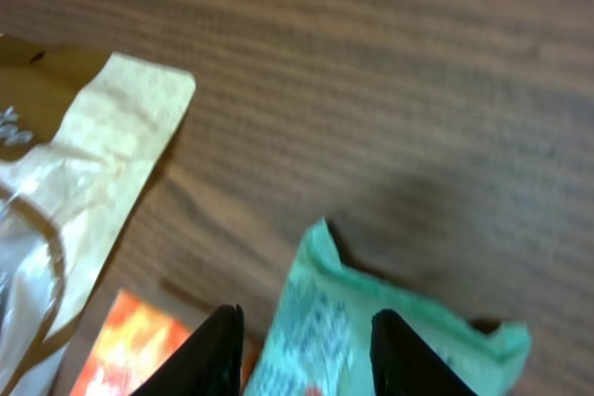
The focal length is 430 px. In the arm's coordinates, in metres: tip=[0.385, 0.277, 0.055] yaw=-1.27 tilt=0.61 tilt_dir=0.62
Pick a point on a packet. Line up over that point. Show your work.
Packet: at (312, 374)
Going straight down, the gripper lands at: (338, 303)
Offset right in the image ≈ -0.007 m
Offset up in the image ≈ -0.021 m
Image right, in the arm's axes = (cos(yaw), sin(yaw)) = (cos(-1.27), sin(-1.27)) = (0.296, -0.955)
Image up, in the arm's axes = (-sin(yaw), cos(yaw)) = (0.955, 0.296)
Move = offset right × image right + offset up × image up = -0.007 × (0.296, -0.955) + (-0.021) × (0.955, 0.296) = (-0.022, 0.000) m
Target = tip + move = (0.385, 0.277) + (-0.022, 0.000) = (0.363, 0.277) m
Distance to move = √((-0.022)² + 0.000²) = 0.022 m
Lined up already (within 0.02 m)? 0.022 ≥ 0.02, so no
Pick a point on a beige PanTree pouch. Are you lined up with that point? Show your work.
Beige PanTree pouch: at (33, 126)
Going straight down, the gripper lands at: (338, 303)
Offset right in the image ≈ -0.125 m
Offset up in the image ≈ 0.064 m
Image right, in the arm's axes = (cos(yaw), sin(yaw)) = (cos(-1.27), sin(-1.27)) = (0.296, -0.955)
Image up, in the arm's axes = (-sin(yaw), cos(yaw)) = (0.955, 0.296)
Move = offset right × image right + offset up × image up = -0.125 × (0.296, -0.955) + 0.064 × (0.955, 0.296) = (0.024, 0.138) m
Target = tip + move = (0.385, 0.277) + (0.024, 0.138) = (0.409, 0.415) m
Distance to move = √(0.024² + 0.138²) = 0.140 m
Lined up (within 0.02 m)? 0.140 ≥ 0.02, so no
